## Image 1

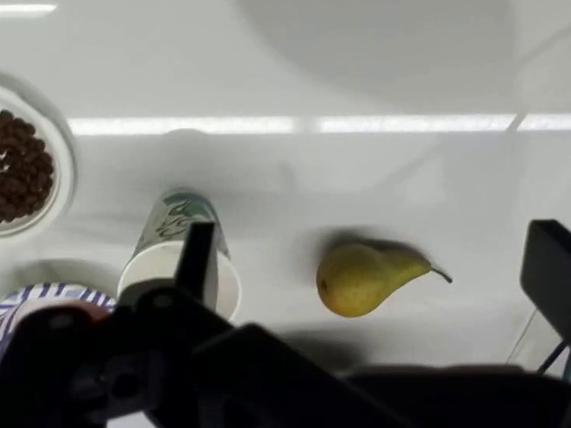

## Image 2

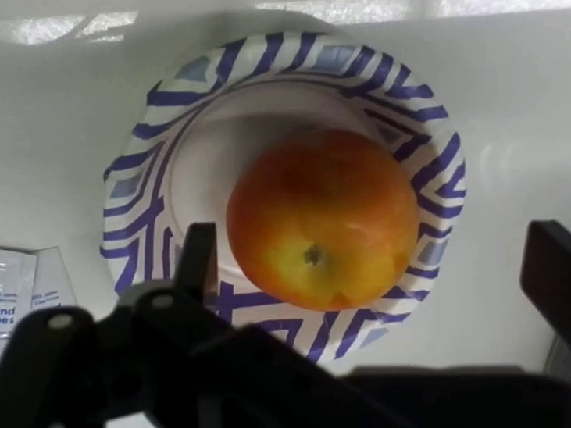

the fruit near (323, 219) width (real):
7.3 centimetres
